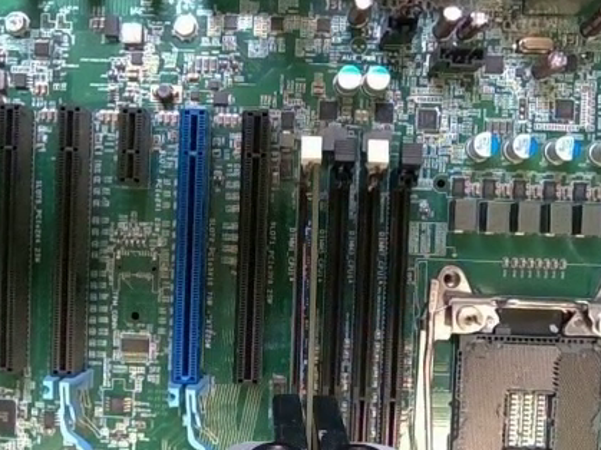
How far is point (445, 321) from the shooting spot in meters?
0.193

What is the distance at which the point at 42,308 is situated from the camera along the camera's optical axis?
0.618ft

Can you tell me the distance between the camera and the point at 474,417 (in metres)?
0.192

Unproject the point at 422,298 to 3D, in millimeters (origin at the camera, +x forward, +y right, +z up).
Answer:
(194, 41, -25)

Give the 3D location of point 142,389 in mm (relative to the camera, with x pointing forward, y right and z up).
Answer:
(190, -55, -57)

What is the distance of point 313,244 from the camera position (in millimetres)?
190

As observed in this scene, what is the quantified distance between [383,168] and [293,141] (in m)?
0.034

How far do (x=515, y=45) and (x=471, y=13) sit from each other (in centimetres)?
2.3

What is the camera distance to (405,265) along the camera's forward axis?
190mm

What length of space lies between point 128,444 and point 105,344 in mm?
36

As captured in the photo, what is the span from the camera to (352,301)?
0.191 m

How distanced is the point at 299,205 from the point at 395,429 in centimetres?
8.2

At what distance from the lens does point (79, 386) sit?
0.184 m

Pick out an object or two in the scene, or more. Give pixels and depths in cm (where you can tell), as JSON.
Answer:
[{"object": "glossy green motherboard", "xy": [135, 377], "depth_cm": 19.0}, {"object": "slim ram", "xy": [309, 334]}]

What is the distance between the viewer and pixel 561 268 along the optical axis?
0.196 m
